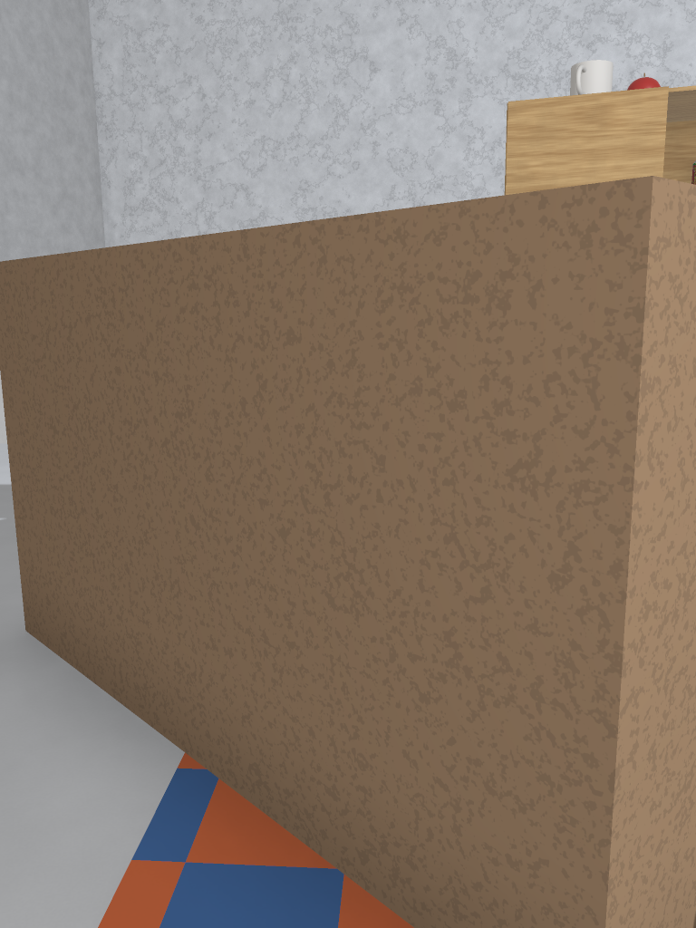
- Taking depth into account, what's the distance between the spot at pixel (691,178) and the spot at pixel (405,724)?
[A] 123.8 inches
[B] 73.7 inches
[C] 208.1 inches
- B
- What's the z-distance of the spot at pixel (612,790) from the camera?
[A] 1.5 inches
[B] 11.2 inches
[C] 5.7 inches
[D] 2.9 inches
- C
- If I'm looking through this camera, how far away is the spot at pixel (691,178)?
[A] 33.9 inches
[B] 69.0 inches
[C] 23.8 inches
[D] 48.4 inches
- B
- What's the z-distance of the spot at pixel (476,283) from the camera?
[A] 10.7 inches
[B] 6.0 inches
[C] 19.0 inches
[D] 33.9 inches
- B
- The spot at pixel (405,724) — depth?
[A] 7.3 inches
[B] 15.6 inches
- A
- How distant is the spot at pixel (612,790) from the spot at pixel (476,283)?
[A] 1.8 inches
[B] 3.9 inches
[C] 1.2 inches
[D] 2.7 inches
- B
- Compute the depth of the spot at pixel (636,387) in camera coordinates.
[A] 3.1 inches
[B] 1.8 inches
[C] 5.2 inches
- C
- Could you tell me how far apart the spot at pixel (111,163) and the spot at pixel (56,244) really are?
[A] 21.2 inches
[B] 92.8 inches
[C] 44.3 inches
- A
